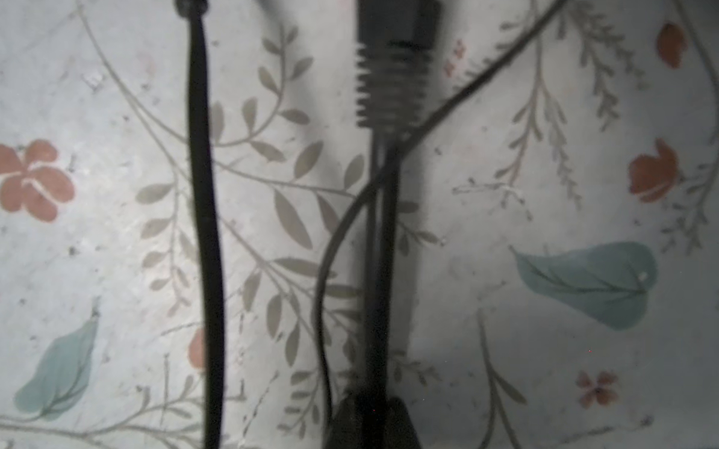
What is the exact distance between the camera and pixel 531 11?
75 mm

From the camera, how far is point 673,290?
0.302 feet

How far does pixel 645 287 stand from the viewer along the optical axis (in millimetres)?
92

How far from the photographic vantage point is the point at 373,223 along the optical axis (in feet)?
0.269

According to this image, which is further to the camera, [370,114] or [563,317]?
[563,317]

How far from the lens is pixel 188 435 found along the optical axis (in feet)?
0.333

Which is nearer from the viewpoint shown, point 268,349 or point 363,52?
point 363,52

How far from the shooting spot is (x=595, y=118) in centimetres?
8.1

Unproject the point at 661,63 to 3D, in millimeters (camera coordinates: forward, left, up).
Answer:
(78, -61, 31)

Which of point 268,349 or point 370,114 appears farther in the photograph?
point 268,349

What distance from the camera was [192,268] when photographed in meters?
0.089

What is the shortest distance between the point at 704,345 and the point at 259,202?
108 millimetres

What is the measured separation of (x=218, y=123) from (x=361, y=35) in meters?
0.033

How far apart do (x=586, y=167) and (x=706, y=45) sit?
1.27 inches

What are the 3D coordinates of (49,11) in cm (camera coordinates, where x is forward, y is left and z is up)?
(7.5, 5.8, 3.7)

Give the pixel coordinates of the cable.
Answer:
(383, 275)

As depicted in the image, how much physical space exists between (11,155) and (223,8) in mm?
51

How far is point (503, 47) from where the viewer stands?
0.252ft
